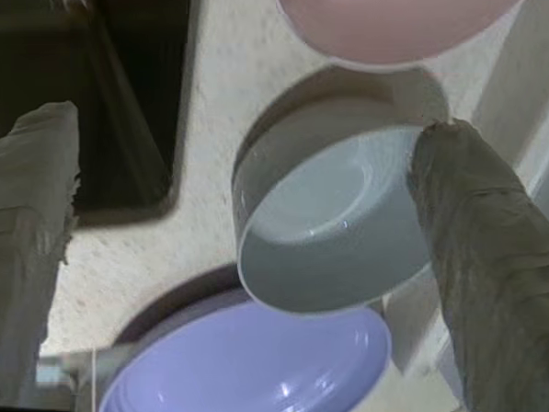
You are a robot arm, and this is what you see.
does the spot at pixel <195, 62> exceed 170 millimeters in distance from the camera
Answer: Yep
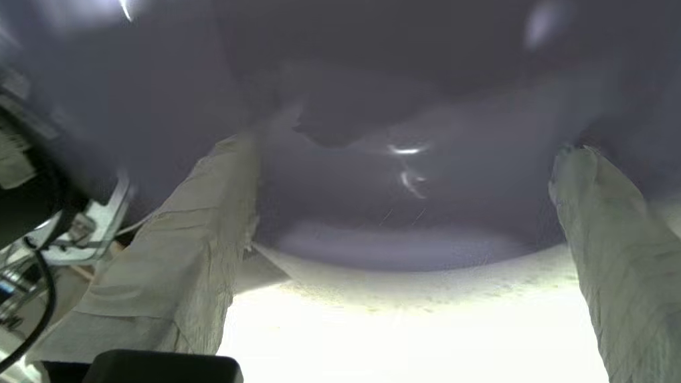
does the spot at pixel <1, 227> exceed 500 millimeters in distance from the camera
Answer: Nope
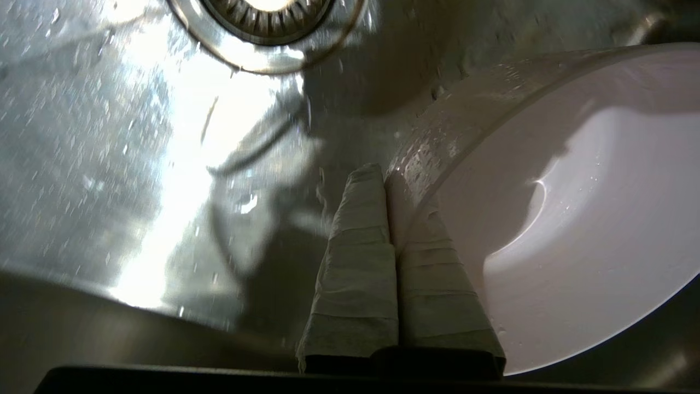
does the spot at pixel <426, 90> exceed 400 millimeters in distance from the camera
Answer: Nope
